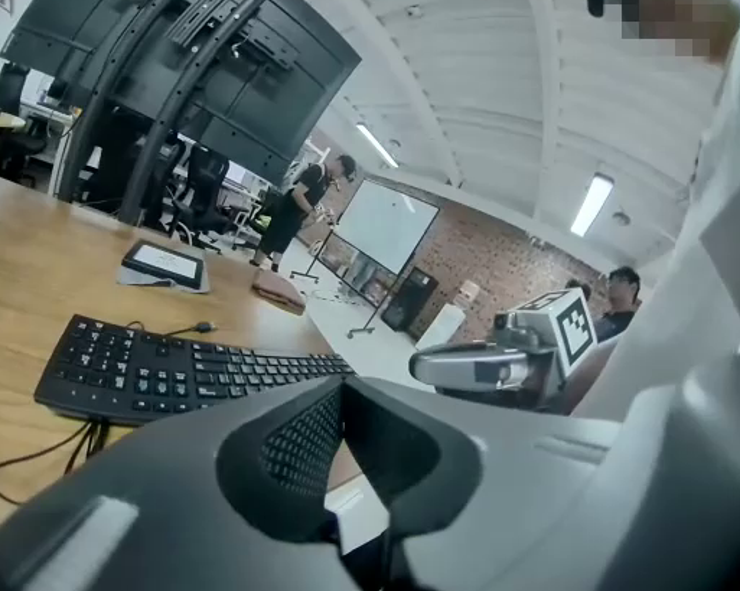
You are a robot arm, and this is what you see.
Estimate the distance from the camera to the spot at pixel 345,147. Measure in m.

3.68 metres.

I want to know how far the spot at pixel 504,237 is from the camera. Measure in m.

3.16 metres.

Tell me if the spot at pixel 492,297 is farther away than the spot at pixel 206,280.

Yes.

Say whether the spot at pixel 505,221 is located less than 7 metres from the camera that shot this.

Yes.

